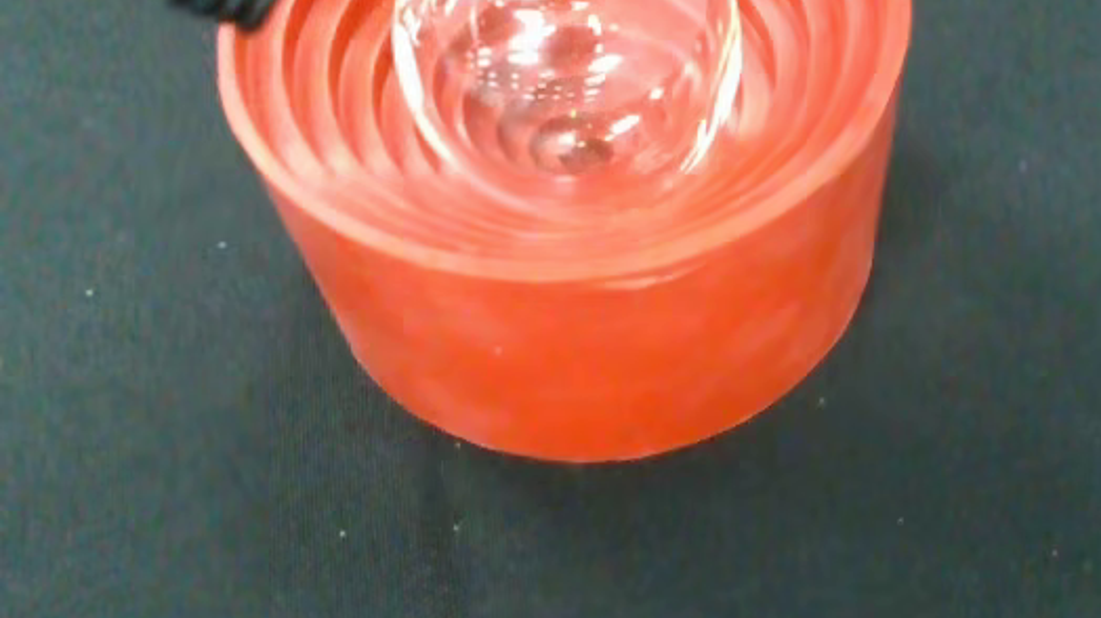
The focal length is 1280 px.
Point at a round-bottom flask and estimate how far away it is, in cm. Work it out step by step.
Position in the image: (580, 99)
Endpoints: (419, 124), (738, 23)
Apparent span = √((738 - 419)² + (124 - 23)²) = 335 px
Real span ≈ 4.7 cm
Depth = focal length · real span / apparent span = 1280 · 4.7 / 335 = 18.0 cm
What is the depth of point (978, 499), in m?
0.19
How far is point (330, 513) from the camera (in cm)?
19.4
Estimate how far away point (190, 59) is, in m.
0.24
